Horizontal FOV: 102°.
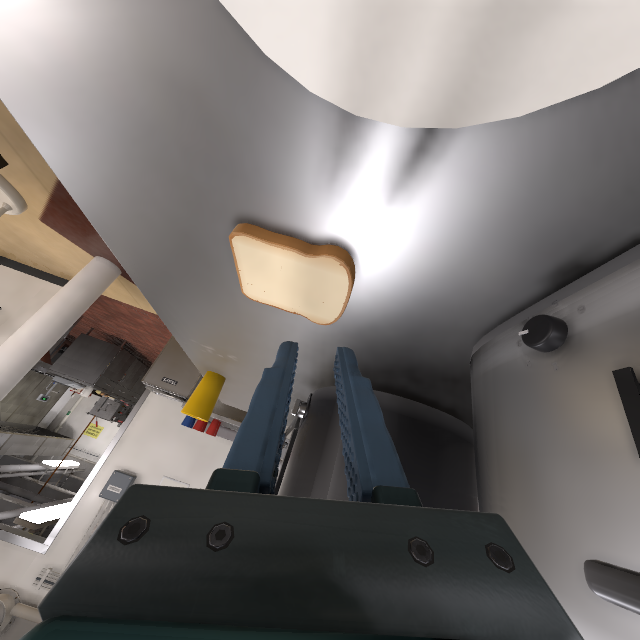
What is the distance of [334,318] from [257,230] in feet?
0.382

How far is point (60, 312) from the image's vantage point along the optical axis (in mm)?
2019

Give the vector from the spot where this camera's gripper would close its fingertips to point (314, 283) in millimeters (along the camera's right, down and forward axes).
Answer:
(-3, -57, 67)

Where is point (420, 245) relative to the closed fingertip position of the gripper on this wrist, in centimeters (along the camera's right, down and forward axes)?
(7.4, -7.7, 1.7)

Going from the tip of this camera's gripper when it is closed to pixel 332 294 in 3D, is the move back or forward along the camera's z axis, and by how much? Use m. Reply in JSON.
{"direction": "forward", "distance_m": 0.073}

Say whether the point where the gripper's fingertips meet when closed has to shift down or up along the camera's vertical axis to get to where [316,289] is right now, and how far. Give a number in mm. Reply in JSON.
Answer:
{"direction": "up", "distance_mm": 52}

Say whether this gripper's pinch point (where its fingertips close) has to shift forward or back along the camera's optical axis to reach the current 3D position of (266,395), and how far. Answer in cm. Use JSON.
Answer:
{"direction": "back", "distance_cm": 6.2}

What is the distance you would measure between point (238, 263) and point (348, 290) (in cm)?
10.7

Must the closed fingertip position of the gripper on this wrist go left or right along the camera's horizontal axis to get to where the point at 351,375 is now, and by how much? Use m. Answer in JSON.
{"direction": "right", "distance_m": 0.018}

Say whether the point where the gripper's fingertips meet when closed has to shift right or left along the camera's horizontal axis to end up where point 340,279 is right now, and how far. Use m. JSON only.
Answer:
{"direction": "right", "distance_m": 0.020}

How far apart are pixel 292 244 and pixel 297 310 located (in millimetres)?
90

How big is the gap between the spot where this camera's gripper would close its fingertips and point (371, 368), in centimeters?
23.6

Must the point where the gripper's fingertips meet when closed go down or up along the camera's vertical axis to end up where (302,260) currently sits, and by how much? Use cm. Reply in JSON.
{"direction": "up", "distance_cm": 7.3}

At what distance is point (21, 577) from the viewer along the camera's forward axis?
1.888 m

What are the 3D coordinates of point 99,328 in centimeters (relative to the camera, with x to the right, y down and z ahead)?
(-391.3, 15.1, 454.2)

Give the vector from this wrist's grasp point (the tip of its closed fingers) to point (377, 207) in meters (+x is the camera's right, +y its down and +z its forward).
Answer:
(0.040, -0.098, 0.003)

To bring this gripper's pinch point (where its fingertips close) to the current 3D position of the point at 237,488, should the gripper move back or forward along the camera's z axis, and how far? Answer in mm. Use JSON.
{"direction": "back", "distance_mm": 104}

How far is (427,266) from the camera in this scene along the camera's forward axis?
7.76 inches

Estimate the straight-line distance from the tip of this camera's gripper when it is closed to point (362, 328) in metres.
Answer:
0.142

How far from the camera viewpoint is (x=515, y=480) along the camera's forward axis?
15.9cm
